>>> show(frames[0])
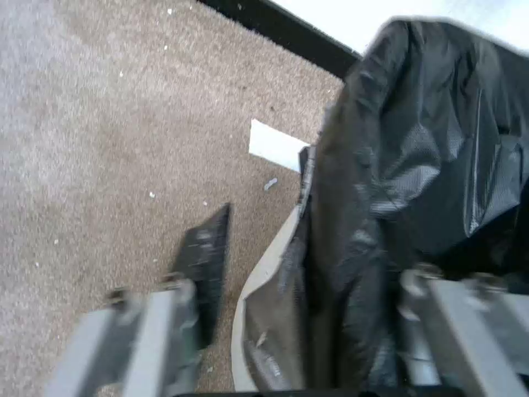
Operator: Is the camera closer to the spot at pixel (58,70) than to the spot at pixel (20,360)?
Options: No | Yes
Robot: No
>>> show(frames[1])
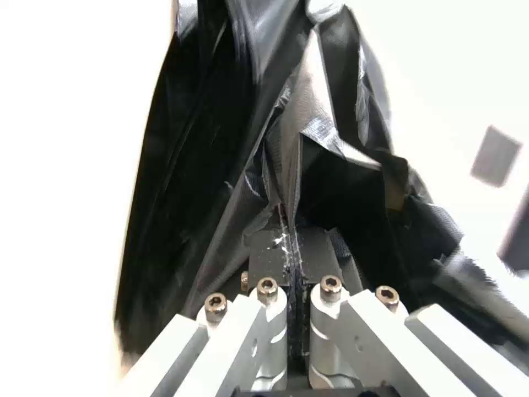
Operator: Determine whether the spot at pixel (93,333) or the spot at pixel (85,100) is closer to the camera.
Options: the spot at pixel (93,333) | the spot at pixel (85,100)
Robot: the spot at pixel (85,100)
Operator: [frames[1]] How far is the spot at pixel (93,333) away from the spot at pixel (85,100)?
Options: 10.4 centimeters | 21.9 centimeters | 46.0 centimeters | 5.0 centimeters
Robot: 21.9 centimeters
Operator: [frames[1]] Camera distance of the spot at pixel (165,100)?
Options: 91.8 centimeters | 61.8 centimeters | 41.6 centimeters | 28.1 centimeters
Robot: 28.1 centimeters
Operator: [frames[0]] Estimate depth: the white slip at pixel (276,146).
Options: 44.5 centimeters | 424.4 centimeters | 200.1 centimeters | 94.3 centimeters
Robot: 44.5 centimeters
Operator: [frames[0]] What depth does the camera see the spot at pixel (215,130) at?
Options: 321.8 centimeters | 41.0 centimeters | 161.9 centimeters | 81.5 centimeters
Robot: 41.0 centimeters
